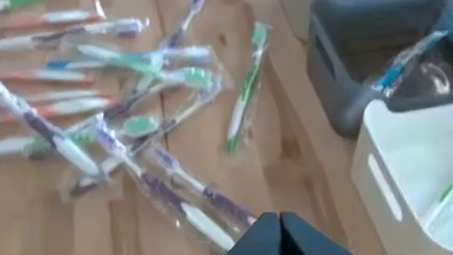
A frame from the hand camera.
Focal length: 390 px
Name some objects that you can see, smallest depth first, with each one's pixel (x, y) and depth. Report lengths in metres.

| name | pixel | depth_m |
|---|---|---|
| purple and white toothbrush | [157, 189] | 0.347 |
| purple and white toothbrush | [84, 185] | 0.354 |
| green and white toothbrush | [260, 36] | 0.467 |

